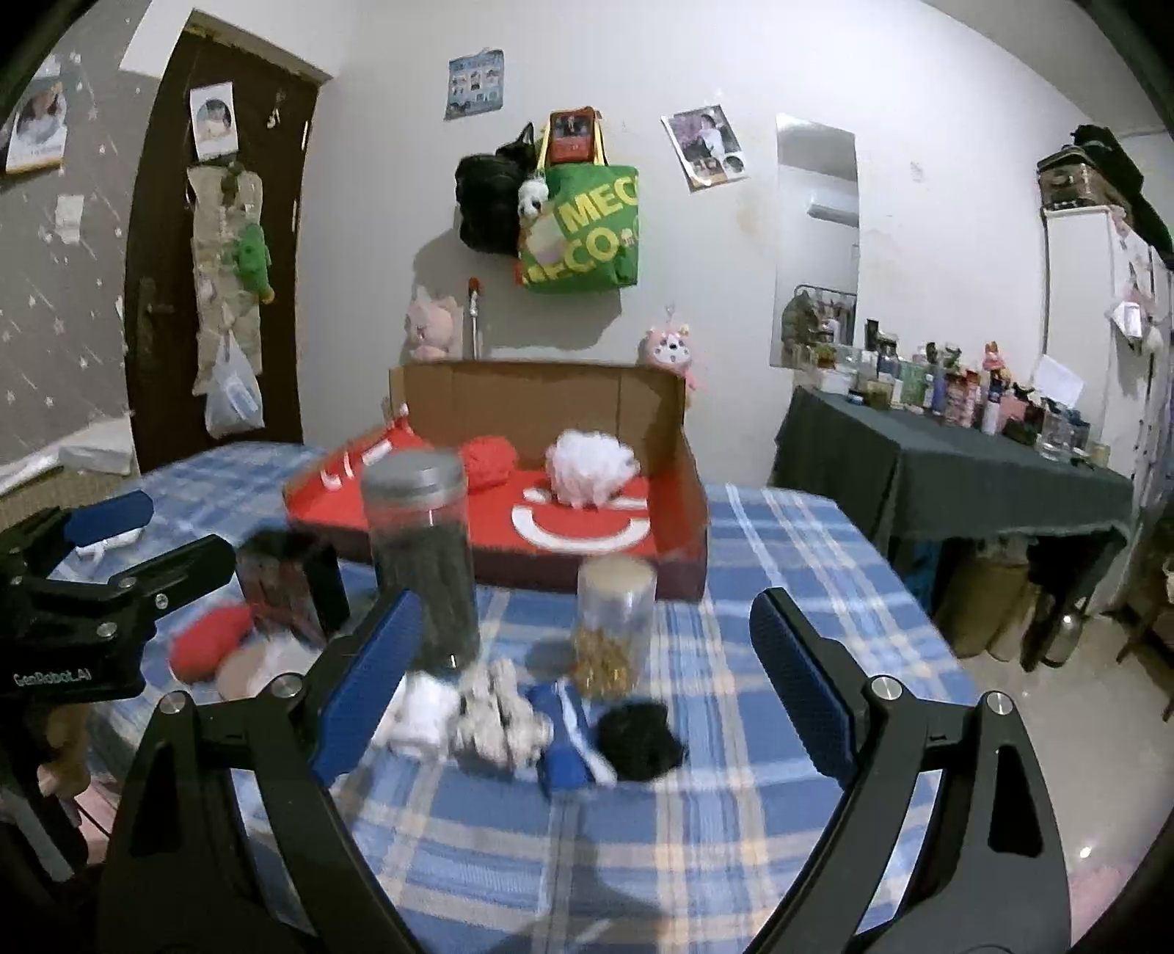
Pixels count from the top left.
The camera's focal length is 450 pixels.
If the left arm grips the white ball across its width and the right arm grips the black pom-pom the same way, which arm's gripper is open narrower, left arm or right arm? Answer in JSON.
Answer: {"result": "right arm"}
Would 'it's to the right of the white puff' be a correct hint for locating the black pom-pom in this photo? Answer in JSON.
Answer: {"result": "yes"}
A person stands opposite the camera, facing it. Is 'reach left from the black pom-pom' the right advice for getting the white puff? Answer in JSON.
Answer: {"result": "no"}
